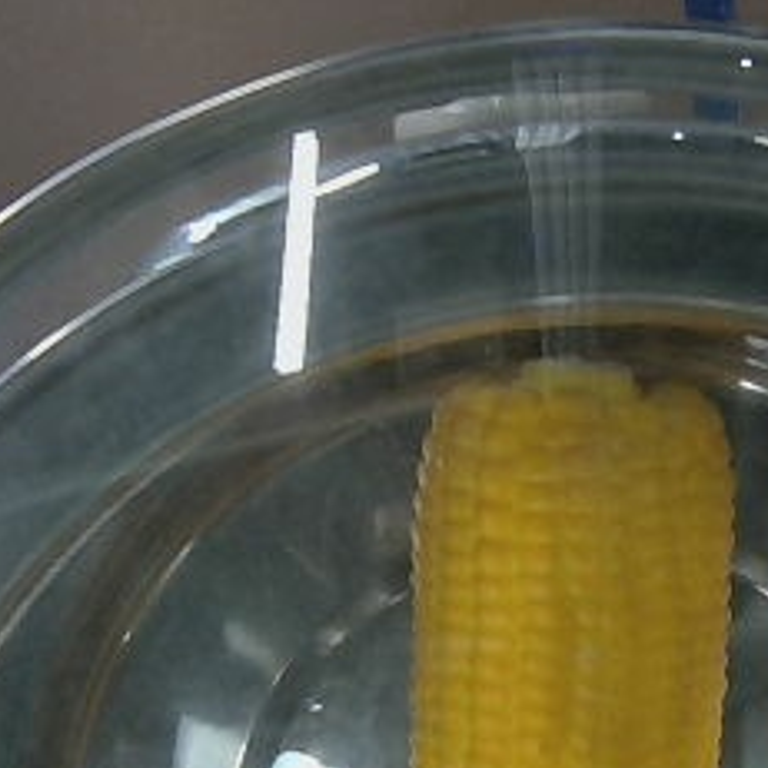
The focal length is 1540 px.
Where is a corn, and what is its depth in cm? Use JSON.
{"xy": [573, 493], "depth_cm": 22.9}
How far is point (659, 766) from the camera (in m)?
0.237
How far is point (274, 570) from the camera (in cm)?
27.9
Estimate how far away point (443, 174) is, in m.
0.198
